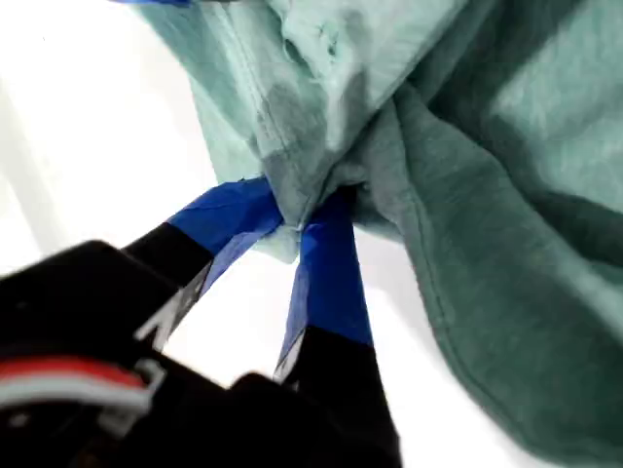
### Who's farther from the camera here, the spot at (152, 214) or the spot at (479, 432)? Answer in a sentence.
The spot at (152, 214) is the more distant one.

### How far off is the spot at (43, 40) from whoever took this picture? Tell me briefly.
About 0.250 m from the camera.

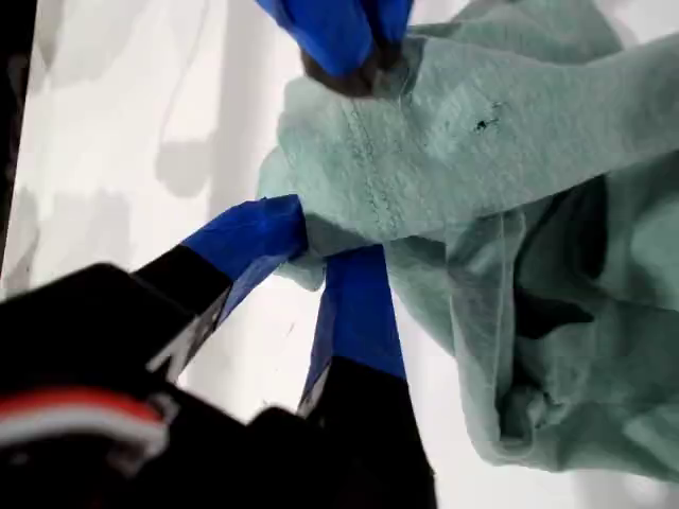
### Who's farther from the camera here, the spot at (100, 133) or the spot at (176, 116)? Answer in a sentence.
The spot at (100, 133) is the more distant one.

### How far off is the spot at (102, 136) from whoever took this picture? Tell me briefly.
About 0.534 m from the camera.

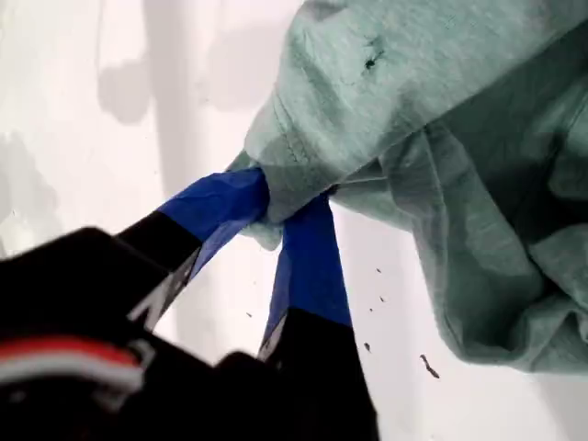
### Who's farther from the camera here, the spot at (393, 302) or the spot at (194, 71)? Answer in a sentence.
The spot at (194, 71) is the more distant one.

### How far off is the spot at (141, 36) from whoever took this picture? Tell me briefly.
About 0.350 m from the camera.

